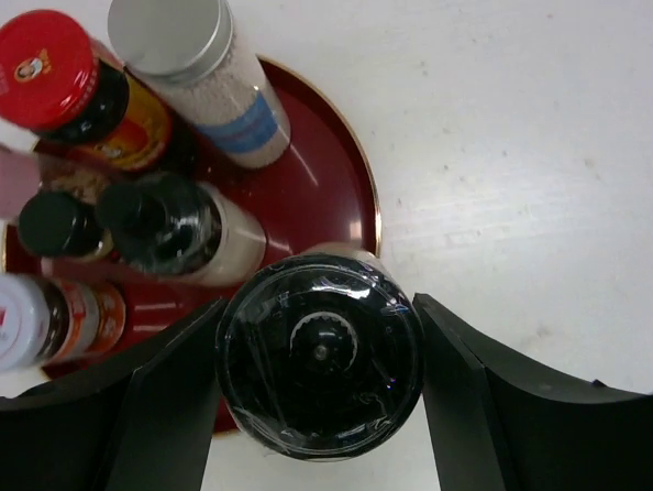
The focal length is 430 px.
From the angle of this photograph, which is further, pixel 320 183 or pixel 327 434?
pixel 320 183

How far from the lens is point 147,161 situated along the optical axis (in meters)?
0.309

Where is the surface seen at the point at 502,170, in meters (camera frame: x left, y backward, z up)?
(-0.134, -0.326, 0.057)

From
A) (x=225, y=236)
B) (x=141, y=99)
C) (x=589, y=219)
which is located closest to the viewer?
(x=225, y=236)

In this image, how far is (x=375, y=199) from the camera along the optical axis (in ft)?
1.017

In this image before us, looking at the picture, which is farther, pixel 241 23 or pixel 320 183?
pixel 241 23

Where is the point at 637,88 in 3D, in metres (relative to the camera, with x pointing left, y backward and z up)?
(-0.235, -0.319, 0.118)

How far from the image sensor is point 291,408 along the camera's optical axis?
0.372 ft

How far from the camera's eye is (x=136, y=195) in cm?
20.2

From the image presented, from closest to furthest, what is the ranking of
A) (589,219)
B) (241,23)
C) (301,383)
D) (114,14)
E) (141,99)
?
(301,383) → (114,14) → (141,99) → (589,219) → (241,23)

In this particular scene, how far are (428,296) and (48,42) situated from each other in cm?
23.8

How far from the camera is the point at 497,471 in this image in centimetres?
7.0

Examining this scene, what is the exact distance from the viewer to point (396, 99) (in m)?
0.344

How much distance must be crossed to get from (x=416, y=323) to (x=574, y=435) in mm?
67

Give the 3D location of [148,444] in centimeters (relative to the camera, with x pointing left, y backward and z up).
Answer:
(3.4, -8.3, -3.8)

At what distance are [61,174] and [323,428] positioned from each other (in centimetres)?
29.5

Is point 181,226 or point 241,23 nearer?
point 181,226

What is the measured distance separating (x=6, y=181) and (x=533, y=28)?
389 mm

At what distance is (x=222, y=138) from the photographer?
11.12 inches

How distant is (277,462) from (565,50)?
38.6cm

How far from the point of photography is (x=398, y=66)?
13.67 inches

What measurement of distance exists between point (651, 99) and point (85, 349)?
0.455 metres

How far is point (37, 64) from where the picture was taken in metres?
0.231
